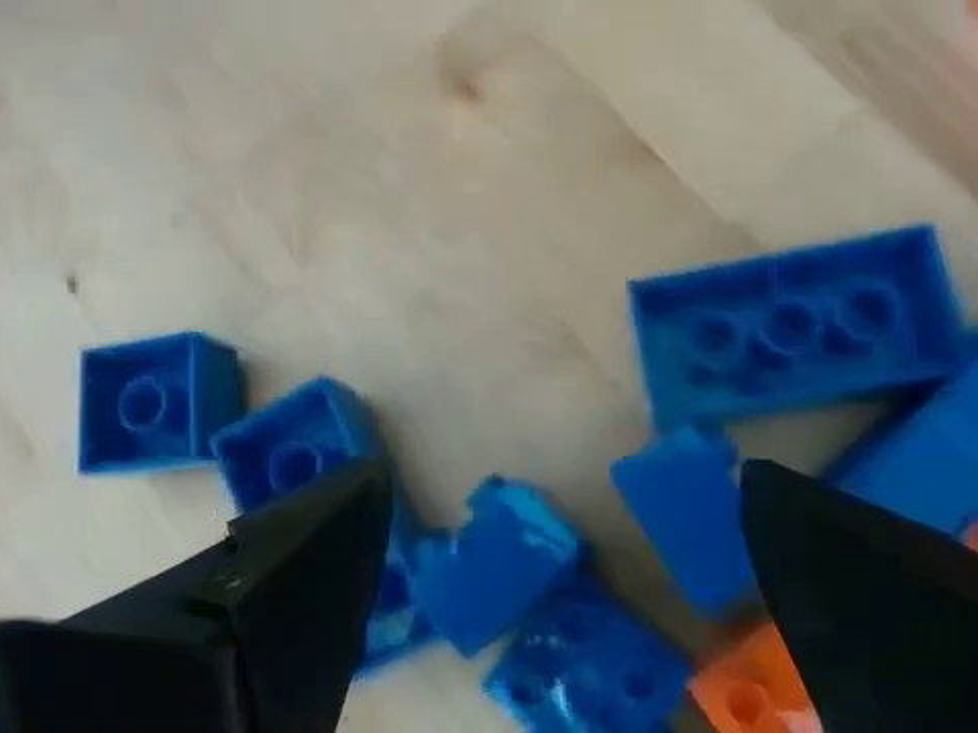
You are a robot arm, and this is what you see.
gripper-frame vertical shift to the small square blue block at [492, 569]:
Down: 2.4 cm
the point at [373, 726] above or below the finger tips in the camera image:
Below
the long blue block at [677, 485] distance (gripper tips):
2.5 cm
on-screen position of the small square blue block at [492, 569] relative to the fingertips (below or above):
Below
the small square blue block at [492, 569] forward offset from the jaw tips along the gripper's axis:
1.0 cm
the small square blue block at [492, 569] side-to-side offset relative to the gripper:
Left: 1.5 cm
